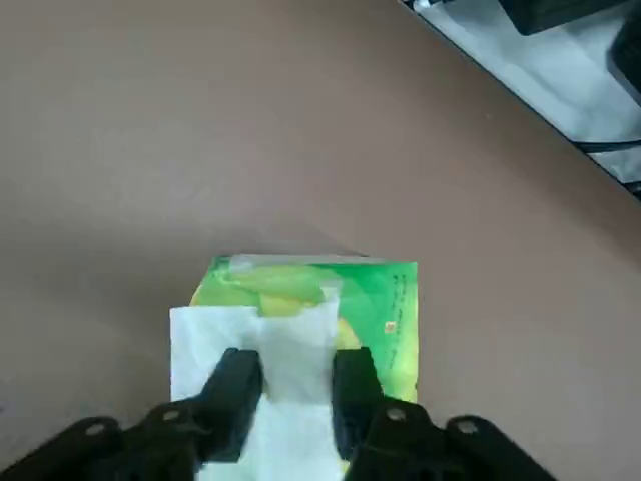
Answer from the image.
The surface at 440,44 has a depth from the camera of 25.9 cm.
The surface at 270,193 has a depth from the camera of 22.9 cm.
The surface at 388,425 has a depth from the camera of 9.5 cm.
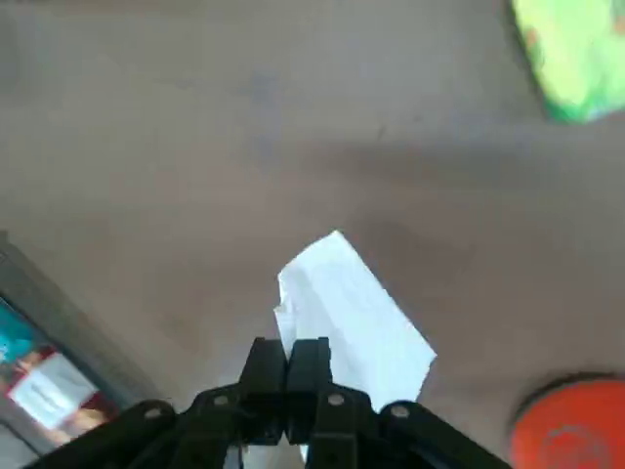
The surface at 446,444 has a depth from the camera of 8.6 cm.
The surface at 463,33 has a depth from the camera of 32.3 cm.
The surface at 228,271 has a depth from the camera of 44.4 cm.
